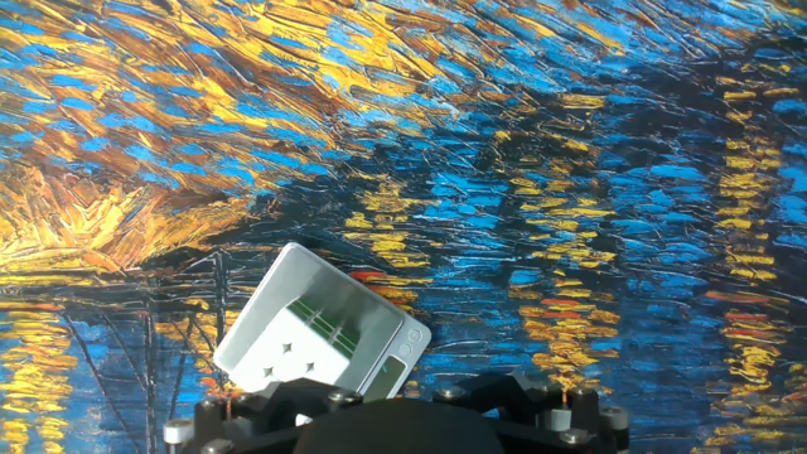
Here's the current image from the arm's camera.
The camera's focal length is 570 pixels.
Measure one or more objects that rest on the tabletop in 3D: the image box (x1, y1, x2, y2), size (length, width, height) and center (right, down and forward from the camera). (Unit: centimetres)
1. silver kitchen scale: [214, 243, 431, 401]; [12.5, 10.3, 7.2]; [-5.8, 8.6, 38.8] cm

